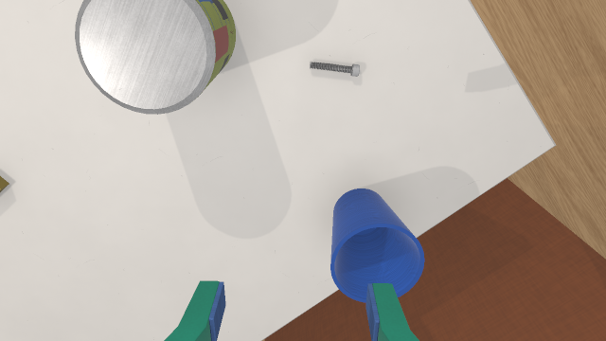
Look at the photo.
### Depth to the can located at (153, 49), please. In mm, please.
227 mm

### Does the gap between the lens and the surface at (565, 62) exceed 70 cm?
yes

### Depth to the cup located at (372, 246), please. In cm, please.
38.0 cm

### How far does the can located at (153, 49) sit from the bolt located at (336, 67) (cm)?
15.3 cm

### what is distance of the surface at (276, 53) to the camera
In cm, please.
33.7 cm

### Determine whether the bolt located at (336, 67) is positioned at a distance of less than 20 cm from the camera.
no

